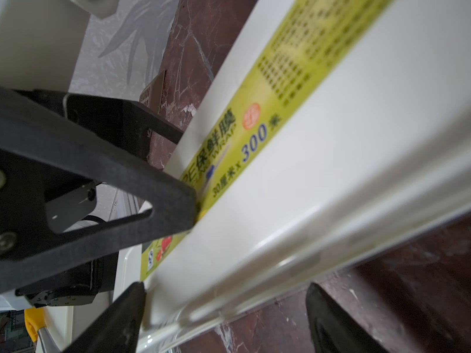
hand-cam up/down offset from the gripper's centerline to the yellow-green label at [322, 27] - 97 mm up
the yellow-green label at [322, 27] depth (from camera) - 48 mm
the yellow-green label at [322, 27] lateral side vs the fingertips - Right
